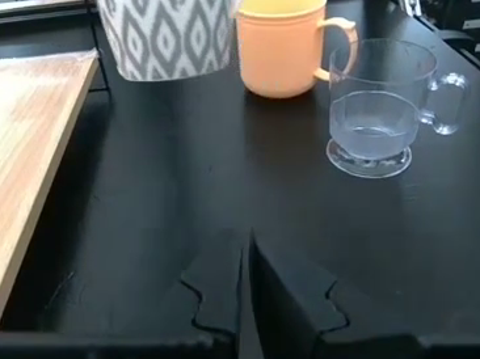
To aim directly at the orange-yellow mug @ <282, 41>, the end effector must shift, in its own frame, up.
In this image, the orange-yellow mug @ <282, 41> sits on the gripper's right.
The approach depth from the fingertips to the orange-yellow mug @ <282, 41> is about 0.278 m.
